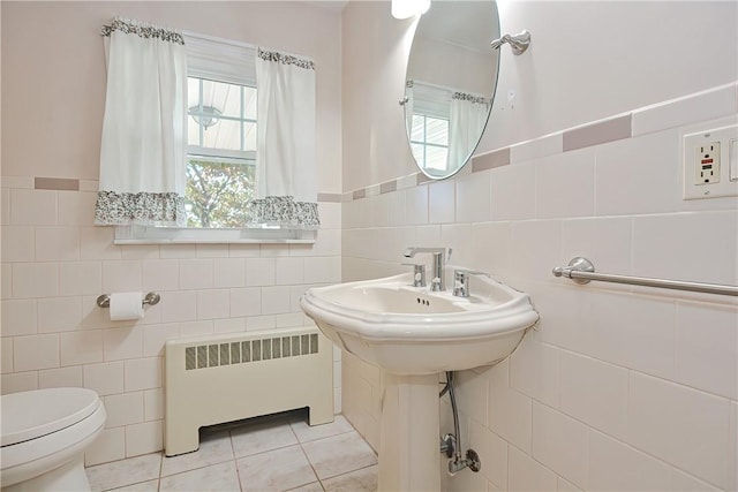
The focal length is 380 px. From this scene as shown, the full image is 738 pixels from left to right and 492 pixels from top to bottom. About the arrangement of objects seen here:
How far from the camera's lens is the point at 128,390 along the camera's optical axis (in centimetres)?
179

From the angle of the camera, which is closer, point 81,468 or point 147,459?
point 81,468

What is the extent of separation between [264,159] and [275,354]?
3.31 feet

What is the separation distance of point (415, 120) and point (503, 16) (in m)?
0.47

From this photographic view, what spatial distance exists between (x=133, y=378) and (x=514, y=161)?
6.17 feet

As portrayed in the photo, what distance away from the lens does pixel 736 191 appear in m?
0.63

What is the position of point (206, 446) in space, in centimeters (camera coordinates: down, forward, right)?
(97, 186, -79)

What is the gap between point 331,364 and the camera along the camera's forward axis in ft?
6.92

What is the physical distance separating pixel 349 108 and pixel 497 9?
1.09 meters

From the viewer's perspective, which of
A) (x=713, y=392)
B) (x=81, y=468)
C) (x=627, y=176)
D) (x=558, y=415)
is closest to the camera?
(x=713, y=392)

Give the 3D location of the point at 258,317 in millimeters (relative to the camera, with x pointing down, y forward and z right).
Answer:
(377, 2023, -581)

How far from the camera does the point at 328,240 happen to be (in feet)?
7.15

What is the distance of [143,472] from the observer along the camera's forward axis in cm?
167

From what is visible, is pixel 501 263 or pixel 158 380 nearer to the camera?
pixel 501 263

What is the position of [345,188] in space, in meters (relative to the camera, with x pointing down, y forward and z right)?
(-0.33, 2.17, -0.13)

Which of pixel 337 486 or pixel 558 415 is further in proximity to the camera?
pixel 337 486

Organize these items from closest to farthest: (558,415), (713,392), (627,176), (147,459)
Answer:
(713,392)
(627,176)
(558,415)
(147,459)

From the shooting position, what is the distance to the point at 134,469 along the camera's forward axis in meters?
1.70

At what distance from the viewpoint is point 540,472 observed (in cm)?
101

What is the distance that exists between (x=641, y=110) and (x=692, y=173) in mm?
167

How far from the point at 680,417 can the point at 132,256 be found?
6.56 feet

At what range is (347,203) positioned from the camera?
7.01 feet

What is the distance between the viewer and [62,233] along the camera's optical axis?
166 cm
